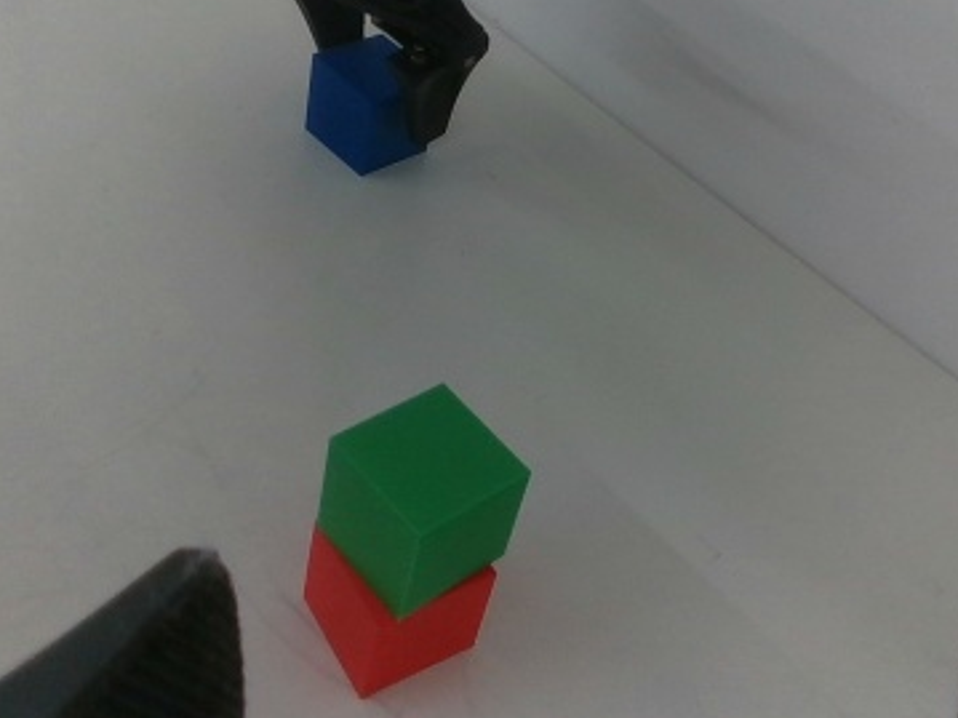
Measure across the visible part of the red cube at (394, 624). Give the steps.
True span ≈ 6.7 cm
Endpoints: (307, 605), (474, 643)
Span in the image = sqrt((474 - 307)^2 + (643 - 605)^2) = 171 px
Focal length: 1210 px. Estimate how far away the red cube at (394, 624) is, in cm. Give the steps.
Depth = focal length * true span / span in the image = 1210 * 6.7 / 171 = 47.4 cm
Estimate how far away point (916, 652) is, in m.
0.54
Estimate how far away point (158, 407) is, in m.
0.53
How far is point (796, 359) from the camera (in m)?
0.65
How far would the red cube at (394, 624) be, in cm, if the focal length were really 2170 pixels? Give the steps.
Depth = focal length * true span / span in the image = 2170 * 6.7 / 171 = 85.0 cm
